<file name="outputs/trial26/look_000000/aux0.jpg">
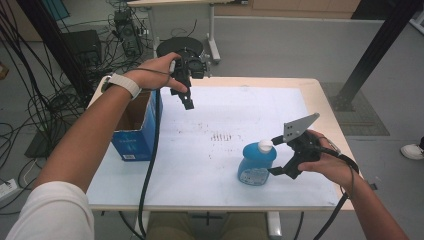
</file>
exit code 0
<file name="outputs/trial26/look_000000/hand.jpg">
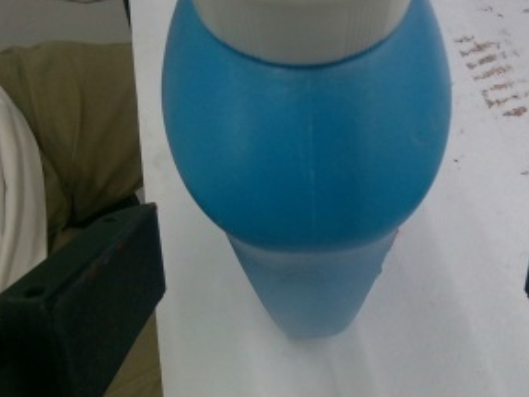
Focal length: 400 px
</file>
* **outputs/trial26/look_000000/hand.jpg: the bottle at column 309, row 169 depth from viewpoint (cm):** 6
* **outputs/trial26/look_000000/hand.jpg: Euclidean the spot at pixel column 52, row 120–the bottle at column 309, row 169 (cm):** 40
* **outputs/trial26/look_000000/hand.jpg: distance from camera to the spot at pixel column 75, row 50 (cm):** 43
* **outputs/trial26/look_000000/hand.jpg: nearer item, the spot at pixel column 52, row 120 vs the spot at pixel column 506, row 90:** spot at pixel column 506, row 90
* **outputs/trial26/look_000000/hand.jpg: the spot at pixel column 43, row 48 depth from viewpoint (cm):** 43
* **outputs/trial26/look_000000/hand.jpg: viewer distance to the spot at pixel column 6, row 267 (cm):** 30
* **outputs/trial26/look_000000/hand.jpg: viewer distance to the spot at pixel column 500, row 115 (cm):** 24
